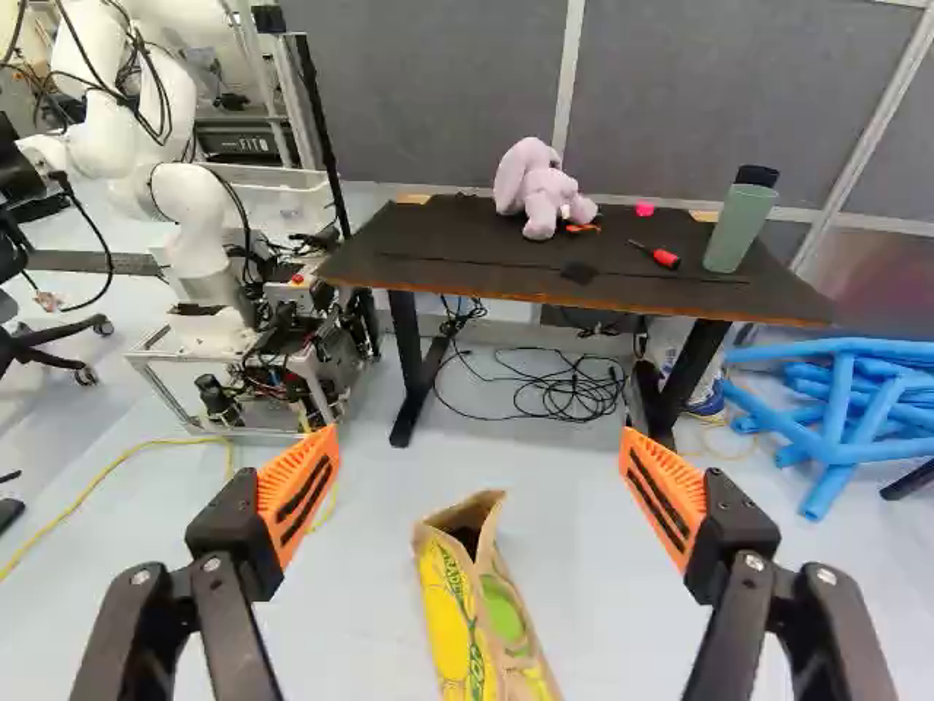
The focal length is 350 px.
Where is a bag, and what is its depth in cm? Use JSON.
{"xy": [473, 608], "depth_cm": 61.6}
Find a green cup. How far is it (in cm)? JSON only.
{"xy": [740, 225], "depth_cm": 71.3}
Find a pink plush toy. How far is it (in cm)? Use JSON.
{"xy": [540, 187], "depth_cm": 89.4}
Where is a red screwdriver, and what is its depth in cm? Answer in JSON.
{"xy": [660, 256], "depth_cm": 81.0}
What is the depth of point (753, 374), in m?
1.443
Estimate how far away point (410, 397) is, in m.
1.277
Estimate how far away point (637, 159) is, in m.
1.091
